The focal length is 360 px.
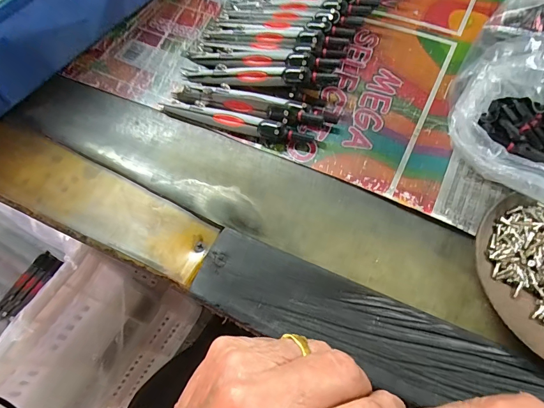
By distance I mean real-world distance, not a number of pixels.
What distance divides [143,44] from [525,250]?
35.1 centimetres

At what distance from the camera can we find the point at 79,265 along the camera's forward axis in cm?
36.3

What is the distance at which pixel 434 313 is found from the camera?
0.211 m

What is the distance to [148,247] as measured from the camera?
0.771 ft

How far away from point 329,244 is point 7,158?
255 millimetres

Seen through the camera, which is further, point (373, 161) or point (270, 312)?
point (373, 161)

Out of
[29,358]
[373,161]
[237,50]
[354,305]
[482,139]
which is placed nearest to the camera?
[354,305]

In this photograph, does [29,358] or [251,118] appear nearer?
[251,118]

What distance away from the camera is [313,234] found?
0.240m

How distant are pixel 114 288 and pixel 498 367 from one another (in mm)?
409

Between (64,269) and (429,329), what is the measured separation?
335 mm

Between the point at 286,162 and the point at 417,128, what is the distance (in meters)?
0.106

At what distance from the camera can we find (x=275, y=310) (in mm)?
209

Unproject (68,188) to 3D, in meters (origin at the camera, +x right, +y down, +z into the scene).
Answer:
(-0.150, -0.012, 0.263)

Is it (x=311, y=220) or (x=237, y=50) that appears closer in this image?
(x=311, y=220)

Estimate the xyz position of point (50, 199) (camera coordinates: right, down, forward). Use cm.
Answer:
(-16.2, -0.3, 25.9)

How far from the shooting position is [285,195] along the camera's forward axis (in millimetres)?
254

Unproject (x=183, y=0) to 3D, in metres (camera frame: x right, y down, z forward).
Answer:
(-0.092, -0.211, 0.368)

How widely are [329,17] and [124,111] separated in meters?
0.190

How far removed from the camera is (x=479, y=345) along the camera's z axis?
7.58 inches

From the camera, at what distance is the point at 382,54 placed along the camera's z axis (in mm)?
316

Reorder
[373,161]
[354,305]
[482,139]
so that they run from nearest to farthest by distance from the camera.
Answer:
[354,305] < [482,139] < [373,161]

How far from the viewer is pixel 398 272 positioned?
0.225m
